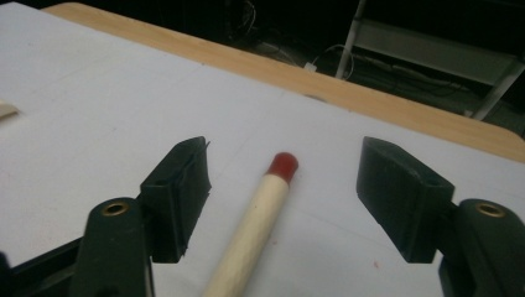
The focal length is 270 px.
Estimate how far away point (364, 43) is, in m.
1.496
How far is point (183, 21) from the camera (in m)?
1.396
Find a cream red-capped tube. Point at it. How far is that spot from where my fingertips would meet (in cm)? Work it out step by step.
Where the fingertips would meet: pixel (283, 164), depth ~ 11.2 cm
Cream red-capped tube: pixel (228, 281), depth ~ 15.4 cm
Ahead = object depth - fingertip depth = 15.4 - 11.2 = 4.2 cm
Right of the fingertips ~ -2.8 cm
Down from the fingertips ~ 7.0 cm
Straight-line distance = sqrt(ahead**2 + right**2 + down**2) = sqrt(4.2**2 + (-2.8)**2 + 7.0**2) = 8.6 cm
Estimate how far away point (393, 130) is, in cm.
28.9
